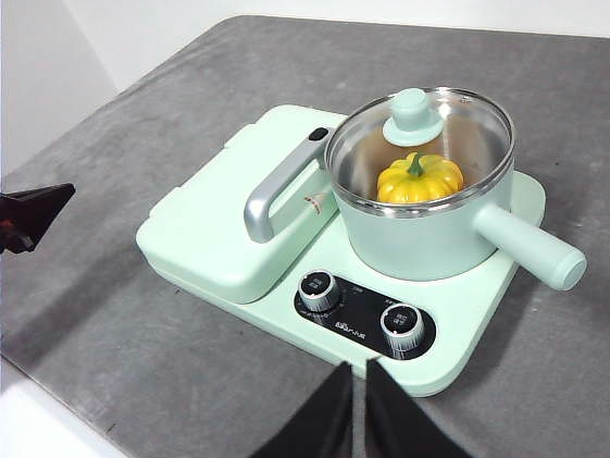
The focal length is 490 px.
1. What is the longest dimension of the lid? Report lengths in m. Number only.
0.153
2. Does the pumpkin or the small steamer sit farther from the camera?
pumpkin
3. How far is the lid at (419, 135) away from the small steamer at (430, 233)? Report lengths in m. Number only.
0.080
